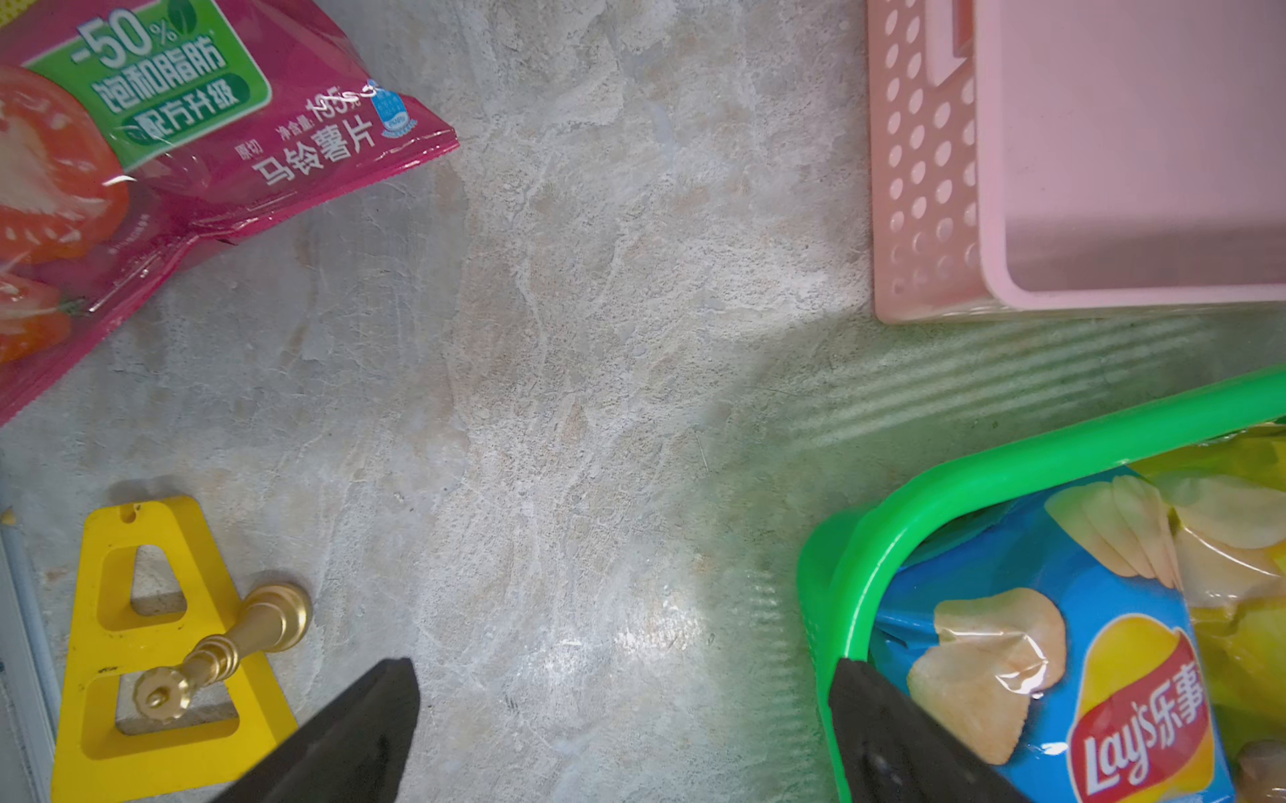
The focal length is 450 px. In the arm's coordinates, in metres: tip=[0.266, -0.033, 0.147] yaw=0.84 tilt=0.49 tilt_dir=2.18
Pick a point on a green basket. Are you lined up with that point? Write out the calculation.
Green basket: pixel (859, 547)
Going straight down, the gripper lands at: (596, 522)
Gap right in the image ~ 0.082 m
Gap up in the image ~ 0.009 m (measured in the arm's xy plane; from this camera angle, the point appears below the landing spot)
Image right, in the arm's axes = (cos(yaw), sin(yaw)) = (cos(0.84), sin(0.84)) = (0.667, 0.745)
Image up, in the arm's axes = (-sin(yaw), cos(yaw)) = (-0.745, 0.667)
Move = gap right * image right + gap up * image up = 0.082 * (0.667, 0.745) + 0.009 * (-0.745, 0.667) = (0.048, 0.067) m
Target = tip + move = (0.266, -0.033) + (0.048, 0.067) = (0.314, 0.034) m
Length of the move = sqrt(0.048**2 + 0.067**2) = 0.082 m
Lined up (within 0.02 m)? 0.082 >= 0.02, so no
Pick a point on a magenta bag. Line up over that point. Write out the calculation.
Magenta bag: pixel (189, 118)
Going straight down, the gripper lands at: (596, 522)
Gap right in the image ~ -0.140 m
Gap up in the image ~ 0.147 m
Image right, in the arm's axes = (cos(yaw), sin(yaw)) = (cos(0.84), sin(0.84)) = (0.667, 0.745)
Image up, in the arm's axes = (-sin(yaw), cos(yaw)) = (-0.745, 0.667)
Move = gap right * image right + gap up * image up = -0.140 * (0.667, 0.745) + 0.147 * (-0.745, 0.667) = (-0.203, -0.006) m
Target = tip + move = (0.266, -0.033) + (-0.203, -0.006) = (0.063, -0.039) m
Length of the move = sqrt((-0.203)**2 + (-0.006)**2) = 0.203 m
Lined up to begin with (within 0.02 m)? 0.203 >= 0.02, so no
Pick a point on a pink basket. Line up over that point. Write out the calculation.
Pink basket: pixel (1078, 140)
Going straight down, the gripper lands at: (596, 522)
Gap right in the image ~ 0.266 m
Gap up in the image ~ 0.192 m
Image right, in the arm's axes = (cos(yaw), sin(yaw)) = (cos(0.84), sin(0.84)) = (0.667, 0.745)
Image up, in the arm's axes = (-sin(yaw), cos(yaw)) = (-0.745, 0.667)
Move = gap right * image right + gap up * image up = 0.266 * (0.667, 0.745) + 0.192 * (-0.745, 0.667) = (0.034, 0.326) m
Target = tip + move = (0.266, -0.033) + (0.034, 0.326) = (0.300, 0.293) m
Length of the move = sqrt(0.034**2 + 0.326**2) = 0.328 m
Lined up to begin with (within 0.02 m)? 0.328 >= 0.02, so no
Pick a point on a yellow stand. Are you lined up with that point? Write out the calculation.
Yellow stand: pixel (109, 767)
Going straight down, the gripper lands at: (596, 522)
Gap right in the image ~ -0.216 m
Gap up in the image ~ -0.093 m
Image right, in the arm's axes = (cos(yaw), sin(yaw)) = (cos(0.84), sin(0.84)) = (0.667, 0.745)
Image up, in the arm's axes = (-sin(yaw), cos(yaw)) = (-0.745, 0.667)
Move = gap right * image right + gap up * image up = -0.216 * (0.667, 0.745) + (-0.093) * (-0.745, 0.667) = (-0.075, -0.223) m
Target = tip + move = (0.266, -0.033) + (-0.075, -0.223) = (0.191, -0.256) m
Length of the move = sqrt((-0.075)**2 + (-0.223)**2) = 0.235 m
Lined up (within 0.02 m)? 0.235 >= 0.02, so no
